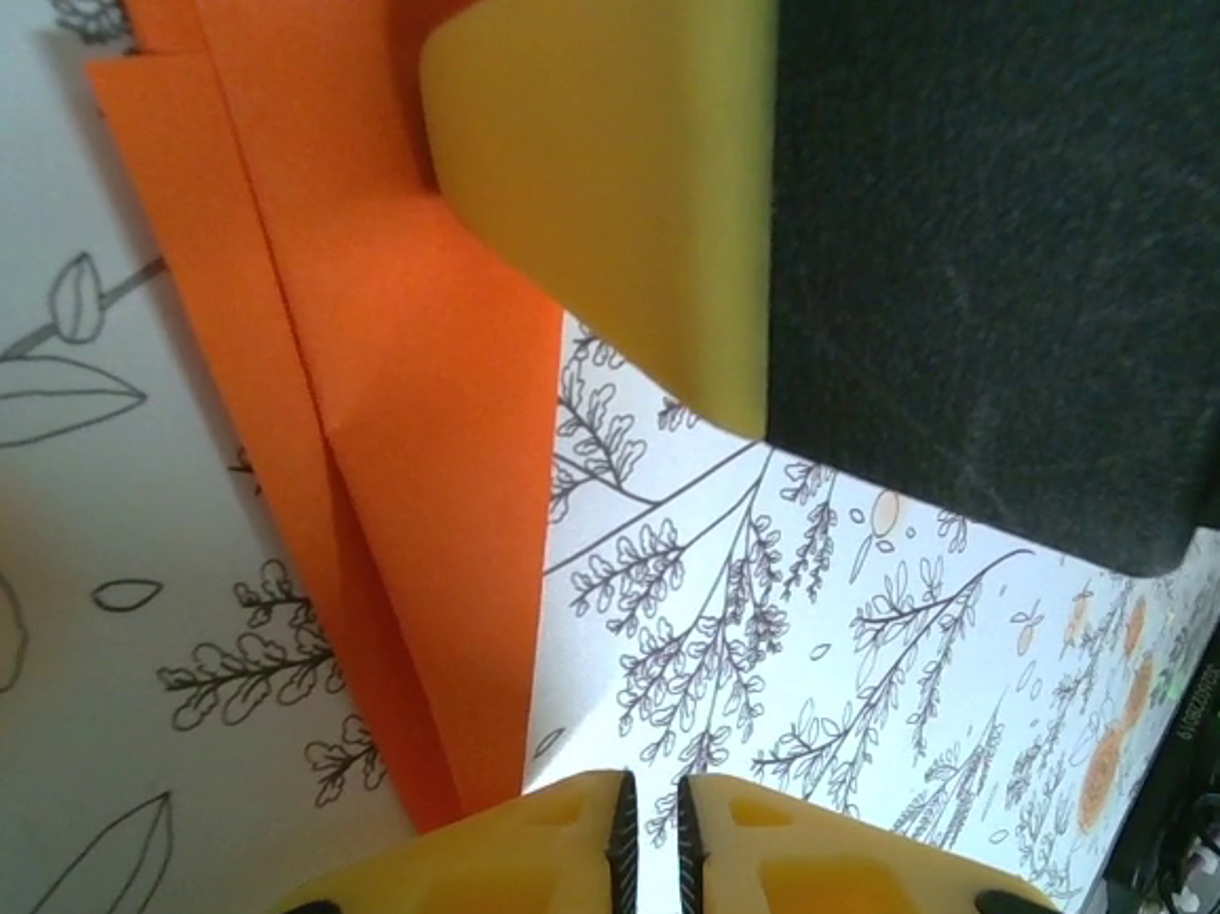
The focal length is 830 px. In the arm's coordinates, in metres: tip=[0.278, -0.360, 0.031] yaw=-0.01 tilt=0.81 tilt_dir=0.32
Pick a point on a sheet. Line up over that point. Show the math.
Sheet: at (773, 621)
Where the gripper would land: (574, 762)
Gap right in the image ≈ 0.041 m
Gap up in the image ≈ 0.008 m
Image right, in the arm's axes = (cos(yaw), sin(yaw)) = (cos(-0.01), sin(-0.01)) = (1.000, -0.010)
Image up, in the arm's axes = (-sin(yaw), cos(yaw)) = (0.010, 1.000)
Move = gap right × image right + gap up × image up = 0.041 × (1.000, -0.010) + 0.008 × (0.010, 1.000) = (0.041, 0.008) m
New position = tip + move = (0.278, -0.360) + (0.041, 0.008) = (0.319, -0.352) m
Length of the move = √(0.041² + 0.008²) = 0.042 m
Already lined up (within 0.02 m)? 0.042 ≥ 0.02, so no
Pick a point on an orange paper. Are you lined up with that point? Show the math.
Orange paper: at (378, 353)
Where the gripper would land: (574, 762)
Gap right in the image ≈ -0.024 m
Gap up in the image ≈ 0.052 m
Image right, in the arm's axes = (cos(yaw), sin(yaw)) = (cos(-0.01), sin(-0.01)) = (1.000, -0.010)
Image up, in the arm's axes = (-sin(yaw), cos(yaw)) = (0.010, 1.000)
Move = gap right × image right + gap up × image up = -0.024 × (1.000, -0.010) + 0.052 × (0.010, 1.000) = (-0.023, 0.052) m
New position = tip + move = (0.278, -0.360) + (-0.023, 0.052) = (0.255, -0.308) m
Length of the move = √((-0.023)² + 0.052²) = 0.057 m
Lined up (within 0.02 m)? 0.057 ≥ 0.02, so no
